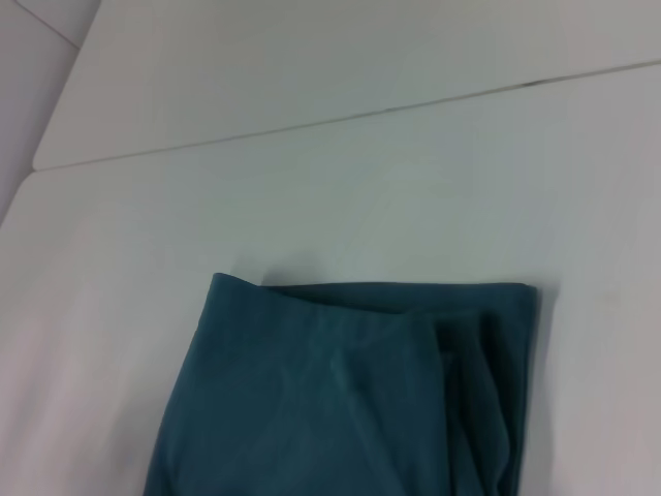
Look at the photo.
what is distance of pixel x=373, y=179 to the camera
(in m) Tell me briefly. The camera is 0.468 m from pixel x=373, y=179.
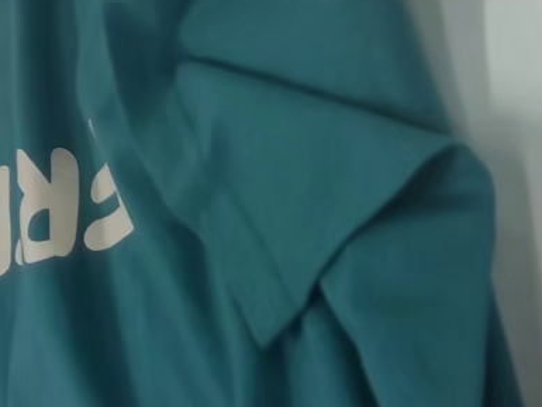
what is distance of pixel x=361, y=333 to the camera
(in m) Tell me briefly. The camera is 0.213 m from pixel x=361, y=333.
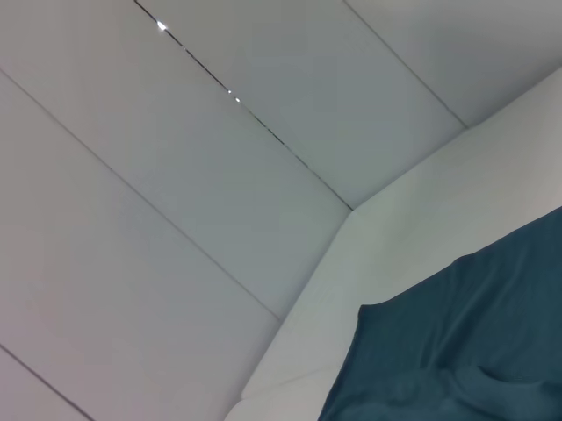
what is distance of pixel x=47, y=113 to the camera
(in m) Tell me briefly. The camera is 1.102 m from pixel x=47, y=113.
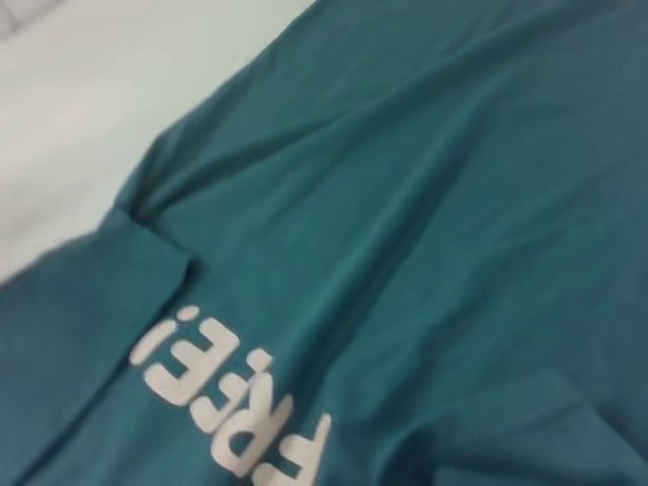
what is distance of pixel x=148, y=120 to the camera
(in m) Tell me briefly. The camera is 0.562 m from pixel x=148, y=120.
